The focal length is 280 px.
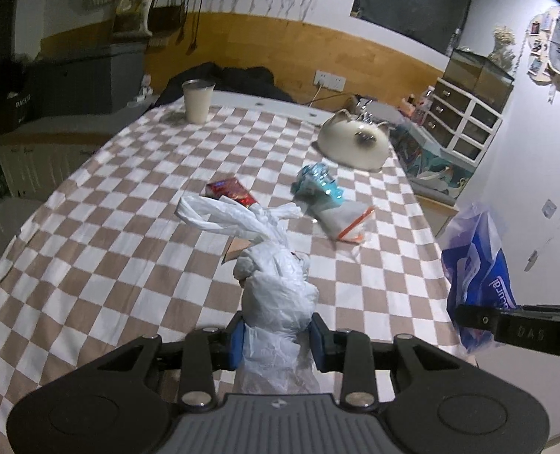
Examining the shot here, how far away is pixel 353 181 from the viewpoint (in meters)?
0.577

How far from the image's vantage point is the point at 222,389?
22.4cm

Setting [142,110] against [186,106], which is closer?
[186,106]

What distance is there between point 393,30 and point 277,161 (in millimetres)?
1306

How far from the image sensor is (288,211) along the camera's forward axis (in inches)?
6.98

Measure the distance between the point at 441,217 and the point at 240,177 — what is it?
3.653 feet

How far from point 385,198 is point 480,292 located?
41.0 cm

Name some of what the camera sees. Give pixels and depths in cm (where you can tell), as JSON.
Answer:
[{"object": "clear zip pouch", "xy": [344, 221]}, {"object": "knotted white plastic bag", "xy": [275, 291], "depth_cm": 12.6}, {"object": "white socket plate", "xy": [329, 81], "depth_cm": 138.7}]

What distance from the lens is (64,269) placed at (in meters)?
0.278

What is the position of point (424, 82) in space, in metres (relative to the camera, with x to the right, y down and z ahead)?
(0.841, -0.874, 1.309)

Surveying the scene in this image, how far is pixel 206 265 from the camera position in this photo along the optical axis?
1.114 feet

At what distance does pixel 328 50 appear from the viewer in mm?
1279

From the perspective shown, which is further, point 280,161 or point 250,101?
point 250,101

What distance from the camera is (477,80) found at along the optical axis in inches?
31.48

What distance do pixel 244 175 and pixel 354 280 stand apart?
0.914 feet

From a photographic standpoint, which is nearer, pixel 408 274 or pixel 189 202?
pixel 189 202

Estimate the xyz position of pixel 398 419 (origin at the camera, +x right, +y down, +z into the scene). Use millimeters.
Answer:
(27, 42, 46)

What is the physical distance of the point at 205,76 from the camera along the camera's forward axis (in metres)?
1.094
